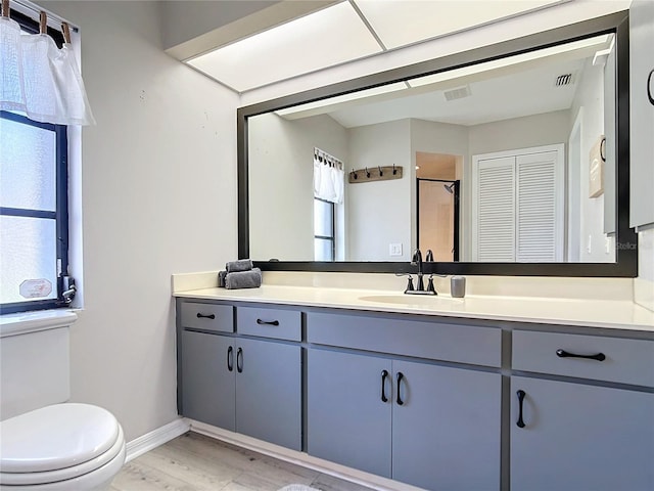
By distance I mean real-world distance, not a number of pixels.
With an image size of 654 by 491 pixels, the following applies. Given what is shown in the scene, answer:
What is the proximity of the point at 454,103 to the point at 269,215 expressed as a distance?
1.42 metres

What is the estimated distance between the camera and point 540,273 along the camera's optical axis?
1.72 metres

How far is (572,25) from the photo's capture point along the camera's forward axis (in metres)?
1.62

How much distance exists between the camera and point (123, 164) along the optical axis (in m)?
1.80

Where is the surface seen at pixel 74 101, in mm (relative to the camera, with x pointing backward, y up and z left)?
(-1496, 619, 1090)

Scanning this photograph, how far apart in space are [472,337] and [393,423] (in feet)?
1.67

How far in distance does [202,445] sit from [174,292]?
2.87 ft

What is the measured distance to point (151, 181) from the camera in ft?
6.39

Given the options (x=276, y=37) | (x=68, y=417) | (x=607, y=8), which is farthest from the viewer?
(x=276, y=37)

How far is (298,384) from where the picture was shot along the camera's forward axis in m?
1.69

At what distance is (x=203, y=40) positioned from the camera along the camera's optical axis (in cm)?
191

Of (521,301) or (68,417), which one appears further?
(521,301)

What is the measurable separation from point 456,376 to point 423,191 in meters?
1.08

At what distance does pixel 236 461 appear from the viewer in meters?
1.79

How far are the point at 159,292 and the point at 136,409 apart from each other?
626 mm

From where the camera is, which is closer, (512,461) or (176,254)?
(512,461)

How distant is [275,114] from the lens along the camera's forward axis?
2527 millimetres

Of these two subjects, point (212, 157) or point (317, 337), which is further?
point (212, 157)

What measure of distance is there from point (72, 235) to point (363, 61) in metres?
1.87

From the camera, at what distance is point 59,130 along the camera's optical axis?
1610 mm

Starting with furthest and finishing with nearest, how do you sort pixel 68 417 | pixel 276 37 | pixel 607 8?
pixel 276 37 → pixel 607 8 → pixel 68 417

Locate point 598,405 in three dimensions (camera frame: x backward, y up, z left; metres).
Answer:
(-1.14, -0.53, -0.89)

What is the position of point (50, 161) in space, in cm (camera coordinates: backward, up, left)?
(-158, 38, 126)
